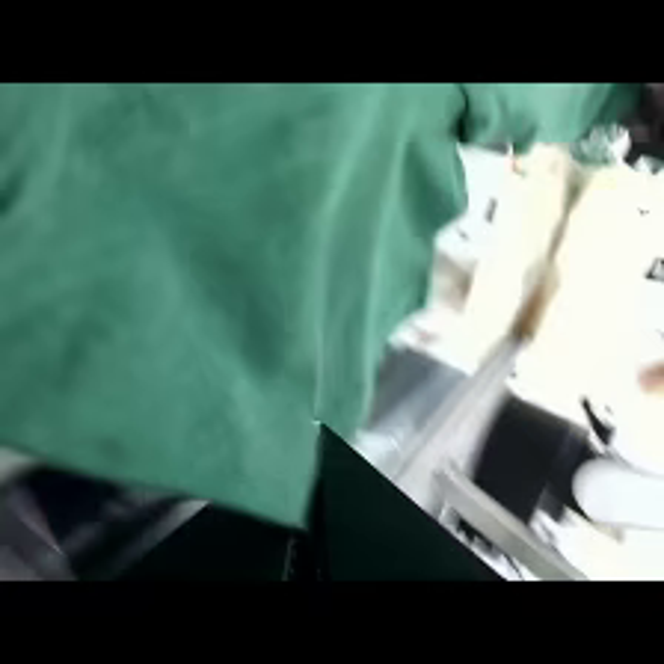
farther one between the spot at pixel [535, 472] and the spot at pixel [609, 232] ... spot at pixel [609, 232]
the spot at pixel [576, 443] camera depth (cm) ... 62.5
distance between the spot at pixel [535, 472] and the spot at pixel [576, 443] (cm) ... 4.5
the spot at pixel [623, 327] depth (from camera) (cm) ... 83.9
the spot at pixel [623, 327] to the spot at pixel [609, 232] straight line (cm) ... 14.0
